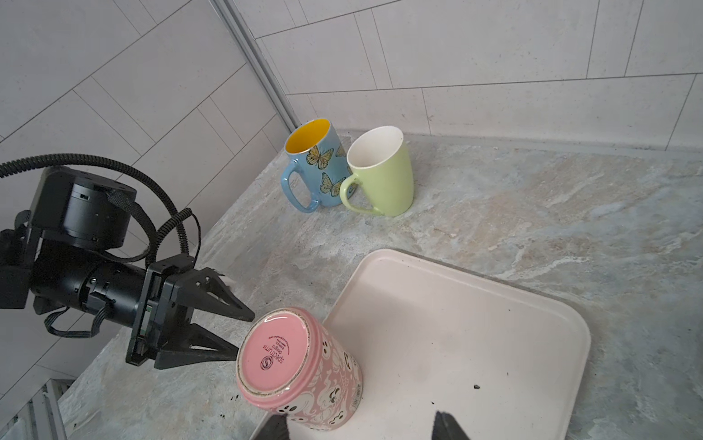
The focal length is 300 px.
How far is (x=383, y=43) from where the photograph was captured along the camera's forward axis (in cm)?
54.2

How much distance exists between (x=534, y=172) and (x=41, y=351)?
89.4cm

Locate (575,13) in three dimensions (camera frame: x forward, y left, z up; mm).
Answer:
(367, -254, 215)

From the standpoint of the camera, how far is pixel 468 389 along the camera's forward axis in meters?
0.281

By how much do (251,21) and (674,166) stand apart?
0.757 meters

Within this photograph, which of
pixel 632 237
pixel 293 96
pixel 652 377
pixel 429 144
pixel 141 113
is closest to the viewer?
pixel 652 377

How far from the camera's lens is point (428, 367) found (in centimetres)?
31.0

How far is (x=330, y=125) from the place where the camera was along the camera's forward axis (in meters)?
0.512

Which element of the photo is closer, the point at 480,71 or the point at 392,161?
the point at 392,161

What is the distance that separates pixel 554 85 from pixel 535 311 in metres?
0.295

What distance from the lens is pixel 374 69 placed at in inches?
23.18

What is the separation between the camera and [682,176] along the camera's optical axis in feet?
1.109

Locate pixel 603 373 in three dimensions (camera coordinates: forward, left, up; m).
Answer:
(0.250, -0.224, -0.127)

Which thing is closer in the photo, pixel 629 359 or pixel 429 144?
pixel 629 359

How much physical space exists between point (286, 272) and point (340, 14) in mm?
417

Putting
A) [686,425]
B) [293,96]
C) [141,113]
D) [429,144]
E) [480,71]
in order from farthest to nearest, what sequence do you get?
1. [293,96]
2. [141,113]
3. [429,144]
4. [480,71]
5. [686,425]

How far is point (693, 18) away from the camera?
0.314 m

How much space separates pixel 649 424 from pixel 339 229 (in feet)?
1.357

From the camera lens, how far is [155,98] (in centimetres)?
64.3

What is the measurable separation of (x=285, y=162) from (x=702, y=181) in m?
0.676

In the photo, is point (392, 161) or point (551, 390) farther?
point (392, 161)

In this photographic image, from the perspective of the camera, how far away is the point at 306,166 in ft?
1.635

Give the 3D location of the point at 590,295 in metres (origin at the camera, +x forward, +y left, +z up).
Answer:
(0.295, -0.243, -0.072)
